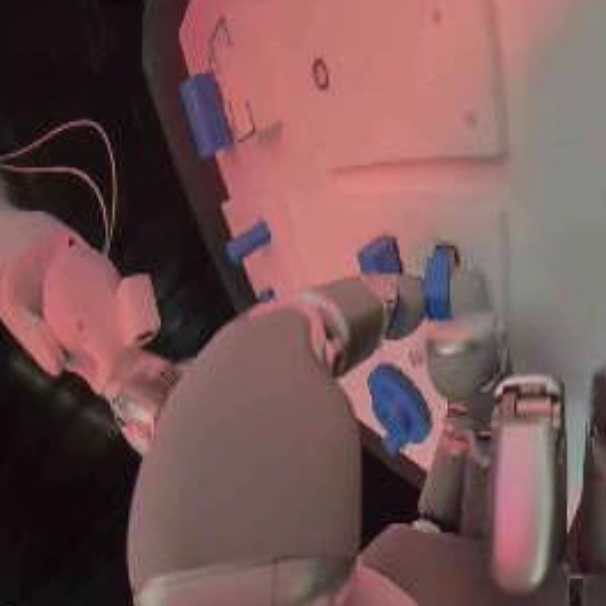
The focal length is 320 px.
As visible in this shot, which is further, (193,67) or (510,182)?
(193,67)

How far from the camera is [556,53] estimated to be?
0.065 metres

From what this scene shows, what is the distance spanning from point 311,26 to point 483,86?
97mm

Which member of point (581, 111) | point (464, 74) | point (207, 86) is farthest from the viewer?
point (207, 86)

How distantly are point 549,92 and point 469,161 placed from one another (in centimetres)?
3.9

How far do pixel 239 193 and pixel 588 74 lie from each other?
306 millimetres

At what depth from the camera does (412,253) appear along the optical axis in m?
0.150

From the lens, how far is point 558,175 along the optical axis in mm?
79

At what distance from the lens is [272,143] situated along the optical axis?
229mm

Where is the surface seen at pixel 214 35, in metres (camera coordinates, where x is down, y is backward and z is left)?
(-0.158, -0.208, 0.077)

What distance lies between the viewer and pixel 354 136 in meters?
0.147

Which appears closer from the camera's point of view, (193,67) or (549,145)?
(549,145)

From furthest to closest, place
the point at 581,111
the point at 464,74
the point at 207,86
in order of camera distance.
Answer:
the point at 207,86 → the point at 464,74 → the point at 581,111

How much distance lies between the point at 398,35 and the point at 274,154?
0.141 m

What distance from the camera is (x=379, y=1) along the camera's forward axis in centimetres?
10.5

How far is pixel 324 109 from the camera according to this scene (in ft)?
0.519

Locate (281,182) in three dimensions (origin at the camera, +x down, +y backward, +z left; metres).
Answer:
(-0.074, -0.240, 0.019)

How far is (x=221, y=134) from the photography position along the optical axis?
0.274m

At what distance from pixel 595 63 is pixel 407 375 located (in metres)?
0.190

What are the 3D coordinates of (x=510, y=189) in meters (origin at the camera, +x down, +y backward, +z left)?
(-0.037, -0.096, -0.075)

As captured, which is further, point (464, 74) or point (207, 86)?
point (207, 86)

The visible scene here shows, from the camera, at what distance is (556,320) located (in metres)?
0.098

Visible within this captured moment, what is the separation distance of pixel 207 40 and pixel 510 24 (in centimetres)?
26.1
